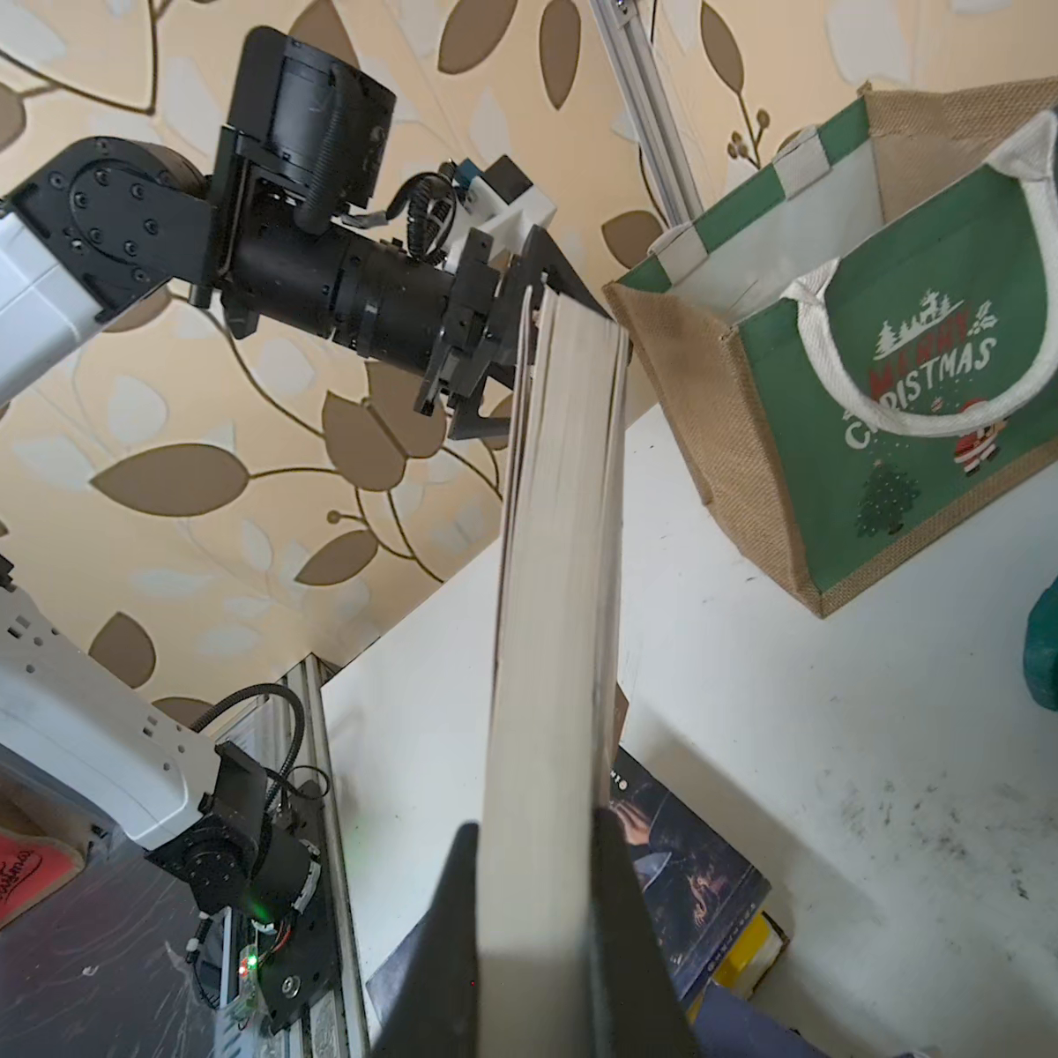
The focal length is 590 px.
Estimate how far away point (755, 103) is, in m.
0.606
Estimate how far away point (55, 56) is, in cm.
52.7
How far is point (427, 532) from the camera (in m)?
0.829
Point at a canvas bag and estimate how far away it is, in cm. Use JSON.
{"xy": [866, 321], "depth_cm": 35.6}
